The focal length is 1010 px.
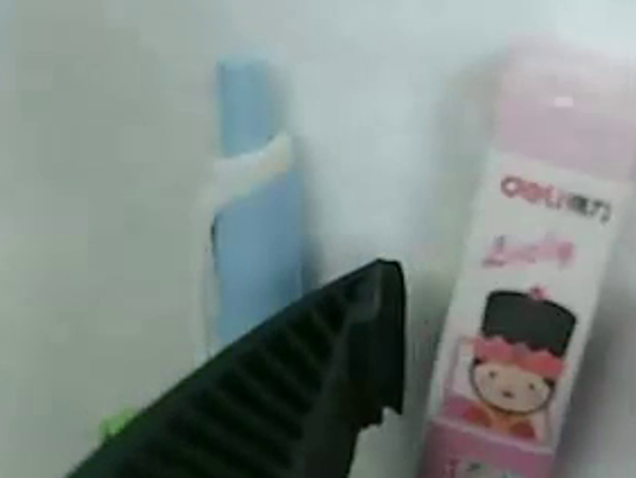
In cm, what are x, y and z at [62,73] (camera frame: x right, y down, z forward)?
(-3.6, -2.4, 15.3)

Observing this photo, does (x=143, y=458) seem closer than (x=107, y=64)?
Yes

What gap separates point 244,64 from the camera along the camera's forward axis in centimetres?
14.1

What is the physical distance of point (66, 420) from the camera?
173mm

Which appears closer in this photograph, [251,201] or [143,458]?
[143,458]

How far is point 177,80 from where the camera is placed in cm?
14.8

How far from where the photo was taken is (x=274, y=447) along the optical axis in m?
0.104

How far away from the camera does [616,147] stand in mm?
123

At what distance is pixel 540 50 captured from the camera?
0.423ft

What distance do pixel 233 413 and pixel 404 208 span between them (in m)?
0.044

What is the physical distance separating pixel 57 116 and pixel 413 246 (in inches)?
2.19

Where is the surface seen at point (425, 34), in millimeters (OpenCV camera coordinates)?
(14, -27, 132)

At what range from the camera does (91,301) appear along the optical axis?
0.164 metres

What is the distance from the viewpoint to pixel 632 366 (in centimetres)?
13.8

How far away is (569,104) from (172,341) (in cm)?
7.3
